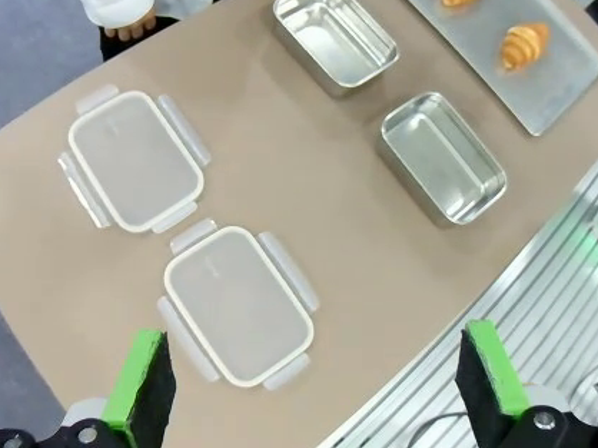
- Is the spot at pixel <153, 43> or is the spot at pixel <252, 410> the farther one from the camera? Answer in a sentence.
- My answer is the spot at pixel <153, 43>.
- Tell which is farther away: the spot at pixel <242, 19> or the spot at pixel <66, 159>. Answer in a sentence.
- The spot at pixel <242, 19> sits farther back.
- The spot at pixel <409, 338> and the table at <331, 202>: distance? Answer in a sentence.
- It comes to 8.4 inches.
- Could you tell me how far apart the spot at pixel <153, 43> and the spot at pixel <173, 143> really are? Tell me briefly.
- About 6.8 inches.
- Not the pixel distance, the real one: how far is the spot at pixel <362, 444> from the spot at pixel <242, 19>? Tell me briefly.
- About 27.1 inches apart.
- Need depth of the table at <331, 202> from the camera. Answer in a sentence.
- That's 27.9 inches.
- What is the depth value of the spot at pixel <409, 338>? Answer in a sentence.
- It's roughly 26.6 inches from the lens.
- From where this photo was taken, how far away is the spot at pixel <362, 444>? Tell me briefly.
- 29.9 inches from the camera.
